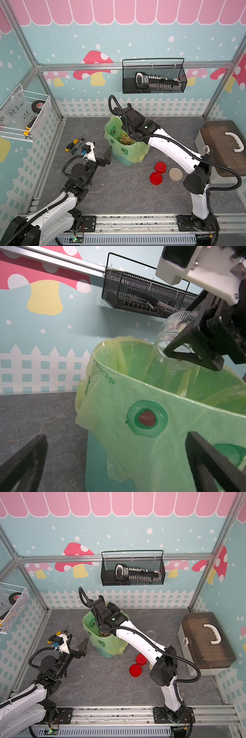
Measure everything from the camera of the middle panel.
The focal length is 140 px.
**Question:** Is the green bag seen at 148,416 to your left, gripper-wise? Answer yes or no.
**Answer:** no

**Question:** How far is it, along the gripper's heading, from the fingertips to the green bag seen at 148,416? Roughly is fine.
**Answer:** 4 centimetres

